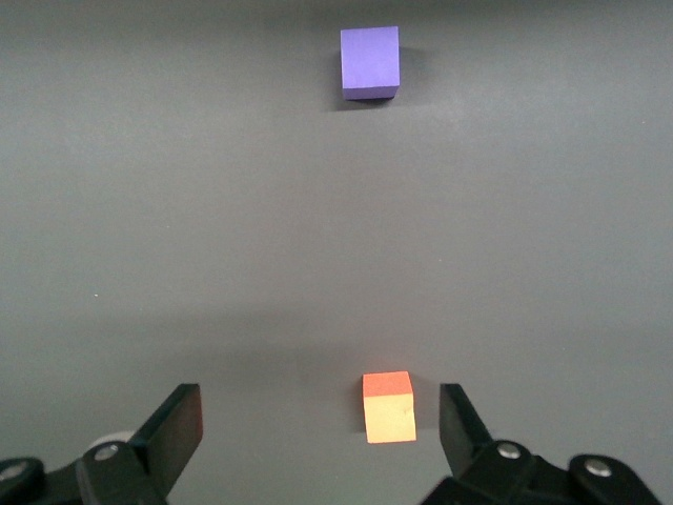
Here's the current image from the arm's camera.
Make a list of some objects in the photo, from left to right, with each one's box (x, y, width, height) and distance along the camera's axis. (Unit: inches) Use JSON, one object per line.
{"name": "purple cube", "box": [341, 26, 59, 74], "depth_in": 16.8}
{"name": "orange cube", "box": [363, 371, 53, 73], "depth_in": 19.5}

